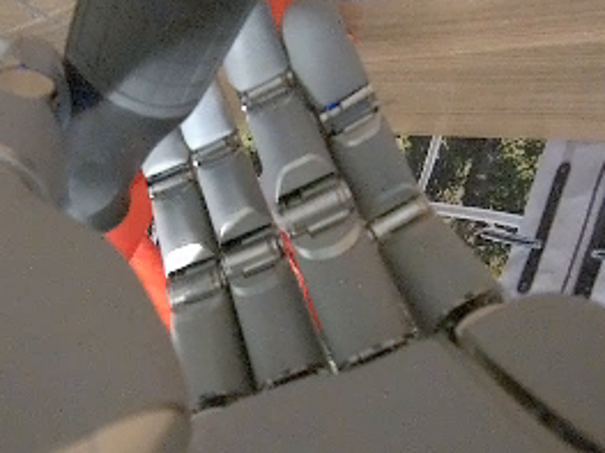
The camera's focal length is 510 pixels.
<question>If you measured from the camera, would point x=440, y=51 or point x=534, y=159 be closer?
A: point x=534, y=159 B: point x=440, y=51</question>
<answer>B</answer>
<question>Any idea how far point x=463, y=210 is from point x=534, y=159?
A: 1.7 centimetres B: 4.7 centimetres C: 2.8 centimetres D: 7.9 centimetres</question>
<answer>D</answer>
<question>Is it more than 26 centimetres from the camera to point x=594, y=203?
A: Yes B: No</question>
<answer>A</answer>
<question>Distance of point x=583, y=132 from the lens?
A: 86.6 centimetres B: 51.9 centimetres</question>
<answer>B</answer>
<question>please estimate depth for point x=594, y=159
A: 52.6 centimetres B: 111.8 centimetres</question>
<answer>A</answer>
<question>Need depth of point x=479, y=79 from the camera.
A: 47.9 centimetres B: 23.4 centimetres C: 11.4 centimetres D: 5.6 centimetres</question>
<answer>A</answer>
